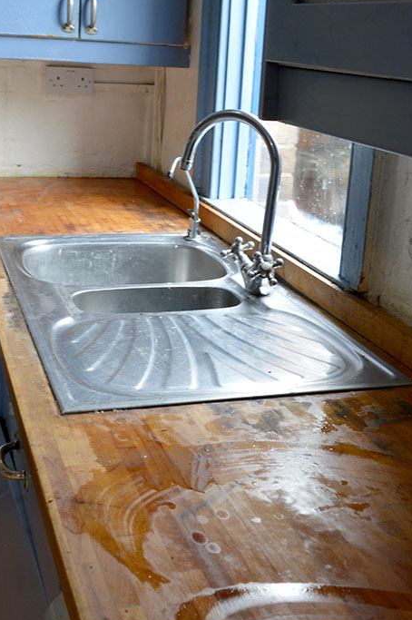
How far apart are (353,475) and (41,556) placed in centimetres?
43

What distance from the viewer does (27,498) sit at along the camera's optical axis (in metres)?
1.32

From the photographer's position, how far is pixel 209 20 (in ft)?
8.09

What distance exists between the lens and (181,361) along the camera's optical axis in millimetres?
1434

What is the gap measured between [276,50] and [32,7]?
1.67 metres

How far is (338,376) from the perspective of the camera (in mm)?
1383

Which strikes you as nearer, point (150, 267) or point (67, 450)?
point (67, 450)

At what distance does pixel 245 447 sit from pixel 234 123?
4.84 feet

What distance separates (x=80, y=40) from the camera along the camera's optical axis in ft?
8.38

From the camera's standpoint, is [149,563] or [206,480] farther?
[206,480]

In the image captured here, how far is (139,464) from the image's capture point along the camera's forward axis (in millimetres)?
1083

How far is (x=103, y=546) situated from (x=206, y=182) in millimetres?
1707

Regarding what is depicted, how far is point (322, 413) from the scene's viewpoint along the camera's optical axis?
4.10ft

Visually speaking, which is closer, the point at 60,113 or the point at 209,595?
the point at 209,595

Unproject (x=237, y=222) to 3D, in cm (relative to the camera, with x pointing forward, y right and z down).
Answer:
(223, 8, -22)

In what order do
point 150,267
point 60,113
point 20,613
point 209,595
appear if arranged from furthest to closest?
point 60,113 > point 150,267 > point 20,613 > point 209,595

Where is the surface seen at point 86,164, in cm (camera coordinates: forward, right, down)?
(304, -42, -51)

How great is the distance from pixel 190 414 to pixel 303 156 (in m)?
1.12

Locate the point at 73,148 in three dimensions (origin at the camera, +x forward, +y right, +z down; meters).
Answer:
(3.01, -0.46, -0.56)

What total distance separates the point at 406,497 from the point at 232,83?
165cm

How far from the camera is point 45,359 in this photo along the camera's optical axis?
4.53ft

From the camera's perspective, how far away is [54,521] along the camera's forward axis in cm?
95

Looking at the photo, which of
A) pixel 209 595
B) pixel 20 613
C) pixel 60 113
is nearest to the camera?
pixel 209 595
